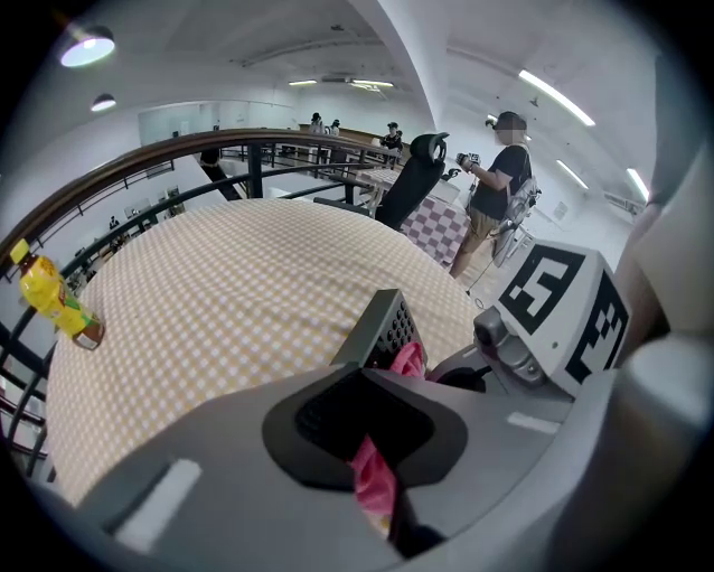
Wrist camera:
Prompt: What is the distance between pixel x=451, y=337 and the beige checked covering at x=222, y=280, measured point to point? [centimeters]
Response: Roughly 47.8 cm.

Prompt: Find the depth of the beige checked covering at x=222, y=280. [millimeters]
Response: Roughly 289 mm.

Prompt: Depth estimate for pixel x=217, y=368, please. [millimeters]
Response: Roughly 192 mm.

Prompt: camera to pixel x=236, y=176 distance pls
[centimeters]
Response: Roughly 70.5 cm.

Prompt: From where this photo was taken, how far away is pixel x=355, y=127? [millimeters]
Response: Roughly 5274 mm.

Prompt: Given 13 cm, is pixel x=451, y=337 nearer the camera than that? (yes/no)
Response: No.

